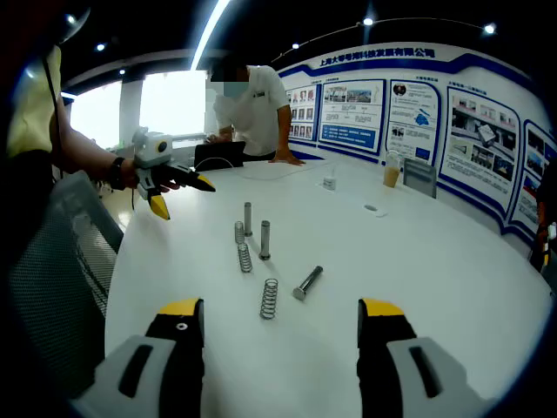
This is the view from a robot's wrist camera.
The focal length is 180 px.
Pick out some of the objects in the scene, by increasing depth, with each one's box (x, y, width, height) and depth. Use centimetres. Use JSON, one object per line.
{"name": "metal pin", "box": [292, 266, 31, 34], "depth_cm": 19.7}
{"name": "metal spring", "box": [259, 279, 19, 41], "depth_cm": 20.5}
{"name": "metal spring", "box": [238, 243, 14, 30], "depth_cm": 24.6}
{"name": "metal pin", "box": [259, 220, 12, 40], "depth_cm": 26.1}
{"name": "metal spring", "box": [235, 221, 10, 24], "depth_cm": 30.7}
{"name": "metal pin", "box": [244, 202, 8, 35], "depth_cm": 30.9}
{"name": "brown drink cup", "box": [383, 151, 19, 36], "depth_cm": 71.8}
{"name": "black laptop", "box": [194, 141, 51, 31], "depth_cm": 72.0}
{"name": "gray mesh chair", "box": [403, 158, 34, 41], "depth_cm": 139.8}
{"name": "white poster board", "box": [386, 80, 54, 85], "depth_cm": 140.0}
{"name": "white poster board", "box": [319, 80, 67, 75], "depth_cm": 218.1}
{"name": "white poster board", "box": [286, 84, 34, 58], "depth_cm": 293.5}

